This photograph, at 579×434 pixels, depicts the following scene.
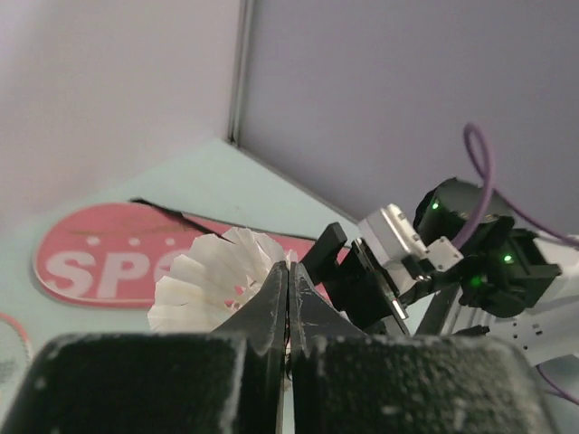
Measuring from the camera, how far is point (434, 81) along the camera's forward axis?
2.254ft

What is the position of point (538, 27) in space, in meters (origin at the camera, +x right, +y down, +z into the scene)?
(0.397, -0.310, 0.565)

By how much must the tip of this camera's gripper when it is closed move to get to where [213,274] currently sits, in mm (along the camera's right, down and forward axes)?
(-34, 7, 11)

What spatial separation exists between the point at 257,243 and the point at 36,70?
58.9cm

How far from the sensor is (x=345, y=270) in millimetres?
345

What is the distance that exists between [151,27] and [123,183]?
0.336 metres

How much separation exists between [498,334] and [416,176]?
1.282 feet

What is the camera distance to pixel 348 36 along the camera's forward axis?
2.422 ft

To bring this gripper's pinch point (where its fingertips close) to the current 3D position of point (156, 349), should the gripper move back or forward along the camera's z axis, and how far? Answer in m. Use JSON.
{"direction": "back", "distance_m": 0.116}

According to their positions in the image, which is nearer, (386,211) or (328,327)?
(328,327)

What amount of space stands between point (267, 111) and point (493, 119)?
0.547 m

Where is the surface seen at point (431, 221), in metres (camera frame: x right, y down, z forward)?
(0.125, 0.001, 0.316)

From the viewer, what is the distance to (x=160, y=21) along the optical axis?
26.27 inches

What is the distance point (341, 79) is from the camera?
79.2 centimetres

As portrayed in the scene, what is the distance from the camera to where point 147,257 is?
659mm

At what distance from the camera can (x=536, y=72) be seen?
0.592m

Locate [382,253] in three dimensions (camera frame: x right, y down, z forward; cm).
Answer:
(6.6, 2.5, 26.0)

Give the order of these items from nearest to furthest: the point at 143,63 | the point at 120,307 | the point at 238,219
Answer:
the point at 120,307 < the point at 143,63 < the point at 238,219

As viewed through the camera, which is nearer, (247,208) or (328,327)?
(328,327)

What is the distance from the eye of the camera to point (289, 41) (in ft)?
2.682

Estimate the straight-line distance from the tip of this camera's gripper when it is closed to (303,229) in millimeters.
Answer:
676

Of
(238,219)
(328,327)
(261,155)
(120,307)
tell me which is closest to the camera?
(328,327)

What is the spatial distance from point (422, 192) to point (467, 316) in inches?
11.28

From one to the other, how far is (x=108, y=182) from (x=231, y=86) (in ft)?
1.325

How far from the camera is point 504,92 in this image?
2.072 ft

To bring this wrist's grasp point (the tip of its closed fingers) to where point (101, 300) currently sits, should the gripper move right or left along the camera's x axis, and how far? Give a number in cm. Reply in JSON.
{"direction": "left", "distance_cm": 31.2}

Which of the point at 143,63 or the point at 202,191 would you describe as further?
the point at 202,191
